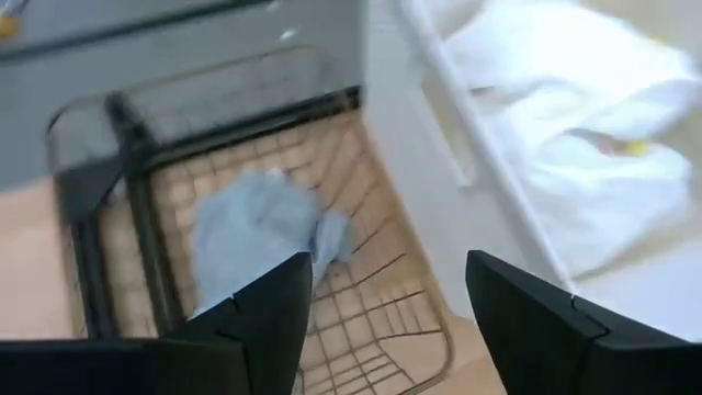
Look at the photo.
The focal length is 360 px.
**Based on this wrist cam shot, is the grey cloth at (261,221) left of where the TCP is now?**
Yes

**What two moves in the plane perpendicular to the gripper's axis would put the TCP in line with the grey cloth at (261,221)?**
9.6 cm left, 7.4 cm down

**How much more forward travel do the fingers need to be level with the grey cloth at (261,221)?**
20.5 cm

